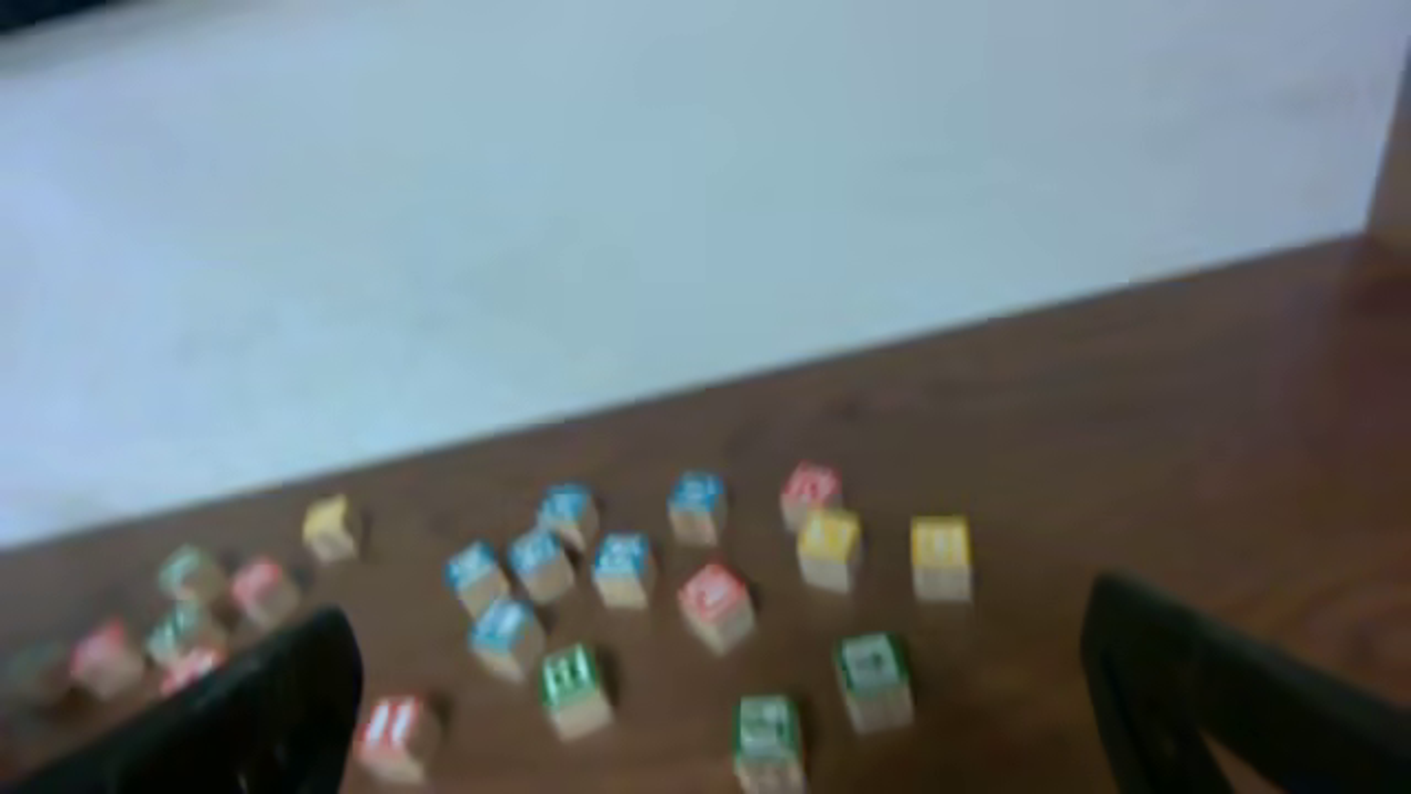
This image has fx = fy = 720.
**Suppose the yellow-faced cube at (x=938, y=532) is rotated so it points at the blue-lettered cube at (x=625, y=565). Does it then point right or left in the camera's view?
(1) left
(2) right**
(1) left

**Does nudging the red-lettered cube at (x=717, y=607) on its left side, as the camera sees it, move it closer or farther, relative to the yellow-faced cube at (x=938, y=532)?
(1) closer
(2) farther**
(1) closer

